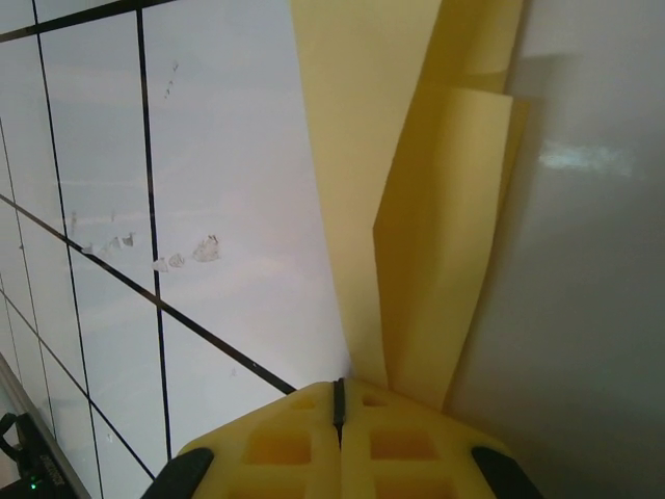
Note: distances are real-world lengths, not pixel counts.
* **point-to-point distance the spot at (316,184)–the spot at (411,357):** 4.2cm
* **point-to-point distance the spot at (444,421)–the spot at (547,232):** 3.6cm
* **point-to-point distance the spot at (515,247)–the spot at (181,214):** 10.2cm
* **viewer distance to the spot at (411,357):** 8.2cm
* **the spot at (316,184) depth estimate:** 9.0cm
